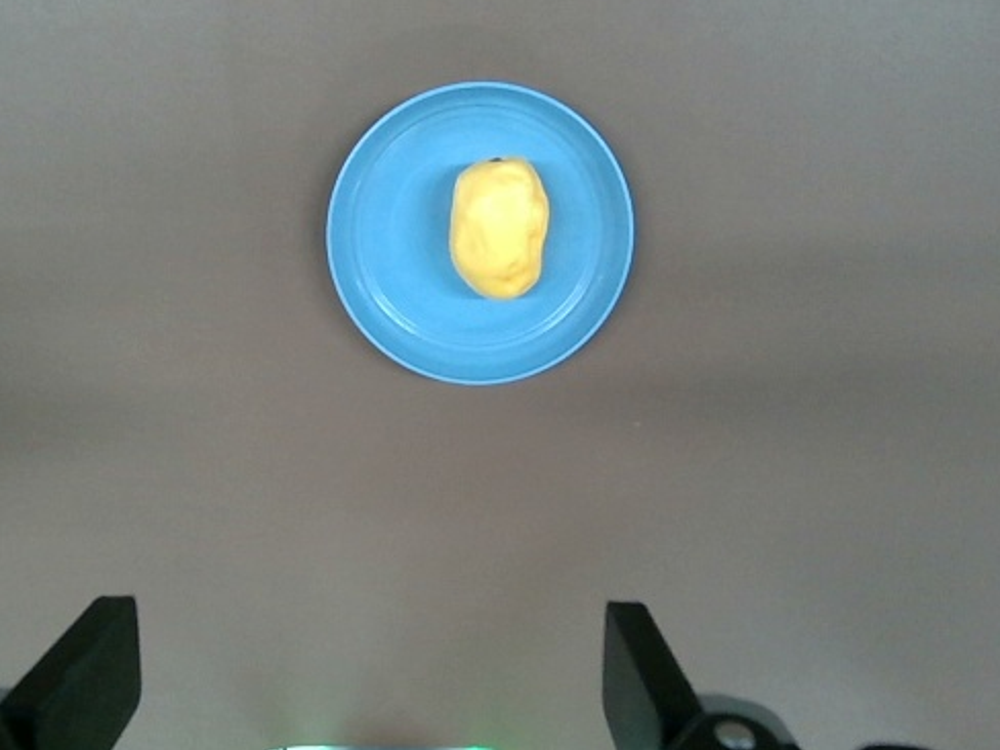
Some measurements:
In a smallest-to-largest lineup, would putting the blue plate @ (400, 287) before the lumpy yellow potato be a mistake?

yes

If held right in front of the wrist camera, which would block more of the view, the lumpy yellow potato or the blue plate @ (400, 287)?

the blue plate

